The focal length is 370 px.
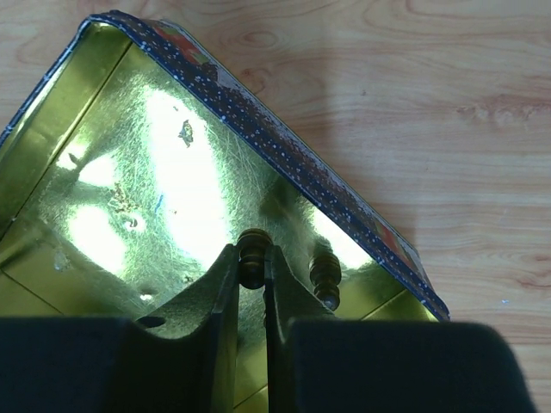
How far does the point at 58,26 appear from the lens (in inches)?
6.03

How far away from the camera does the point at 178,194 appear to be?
0.18 metres

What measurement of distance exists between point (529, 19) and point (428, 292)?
10.8 cm

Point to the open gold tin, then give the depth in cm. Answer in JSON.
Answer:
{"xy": [123, 198], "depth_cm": 17.9}

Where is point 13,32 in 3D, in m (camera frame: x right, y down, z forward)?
(-0.113, -0.075, 0.155)

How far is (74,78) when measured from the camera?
0.13 meters

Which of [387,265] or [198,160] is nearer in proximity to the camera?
[387,265]

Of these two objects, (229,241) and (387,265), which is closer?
(387,265)

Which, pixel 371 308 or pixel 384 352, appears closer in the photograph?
pixel 384 352

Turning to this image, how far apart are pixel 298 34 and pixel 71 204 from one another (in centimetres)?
13.6

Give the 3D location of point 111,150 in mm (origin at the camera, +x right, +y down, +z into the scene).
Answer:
(-76, -26, 169)

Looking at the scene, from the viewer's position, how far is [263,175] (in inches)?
6.62

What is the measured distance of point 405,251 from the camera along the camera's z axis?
6.07 inches

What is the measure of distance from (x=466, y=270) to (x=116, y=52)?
0.19 metres

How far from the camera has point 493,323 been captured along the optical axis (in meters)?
0.20

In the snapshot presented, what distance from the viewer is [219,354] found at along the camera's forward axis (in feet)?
0.27

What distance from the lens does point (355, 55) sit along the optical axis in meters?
0.15
